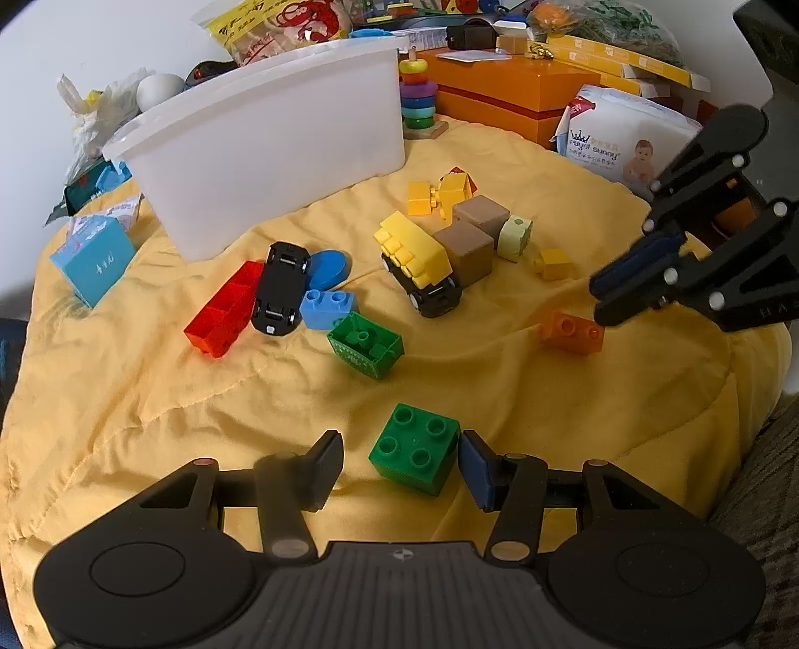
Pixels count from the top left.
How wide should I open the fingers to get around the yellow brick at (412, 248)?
2.5 centimeters
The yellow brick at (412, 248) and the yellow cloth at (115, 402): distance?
22.0 centimeters
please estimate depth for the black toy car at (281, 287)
21.9 centimeters
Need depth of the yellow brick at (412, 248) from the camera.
20.0 centimeters
